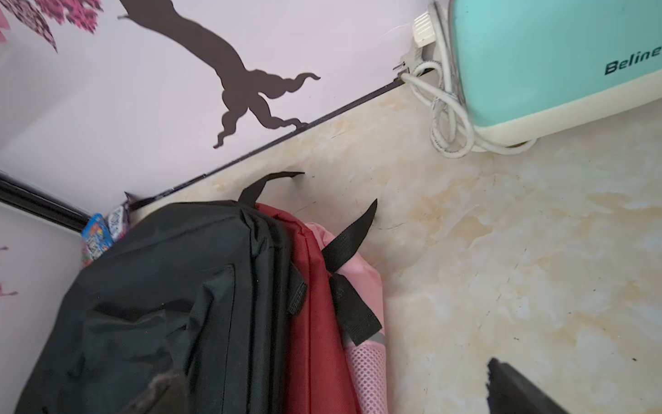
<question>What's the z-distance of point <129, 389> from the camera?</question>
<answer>Roughly 30.4 cm from the viewpoint.</answer>
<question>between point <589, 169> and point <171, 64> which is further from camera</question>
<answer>Point <171, 64>.</answer>
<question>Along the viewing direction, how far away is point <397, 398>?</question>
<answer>Roughly 27.2 cm from the viewpoint.</answer>
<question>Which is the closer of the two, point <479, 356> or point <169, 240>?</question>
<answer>Looks like point <479, 356>.</answer>
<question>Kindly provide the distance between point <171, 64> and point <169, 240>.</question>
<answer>About 28.3 cm apart.</answer>
